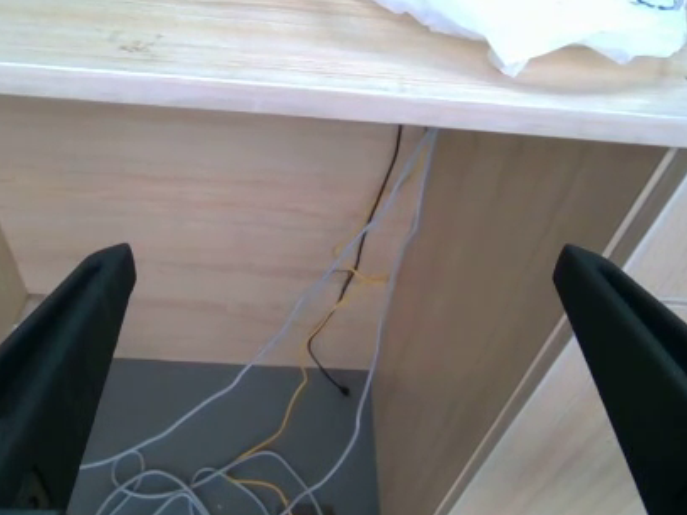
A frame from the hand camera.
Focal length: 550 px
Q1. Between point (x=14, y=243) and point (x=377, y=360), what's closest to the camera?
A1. point (x=14, y=243)

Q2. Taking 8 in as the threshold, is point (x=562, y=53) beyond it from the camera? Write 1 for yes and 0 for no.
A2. 1

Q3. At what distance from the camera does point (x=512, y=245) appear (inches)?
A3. 22.8 in

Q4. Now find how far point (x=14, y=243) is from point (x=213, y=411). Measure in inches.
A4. 20.3 in

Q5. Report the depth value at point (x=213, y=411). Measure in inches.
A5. 46.3 in

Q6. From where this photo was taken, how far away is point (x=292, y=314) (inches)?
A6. 45.2 in

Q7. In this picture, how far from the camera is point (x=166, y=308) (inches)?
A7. 44.3 in

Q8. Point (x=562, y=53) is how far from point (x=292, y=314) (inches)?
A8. 33.7 in

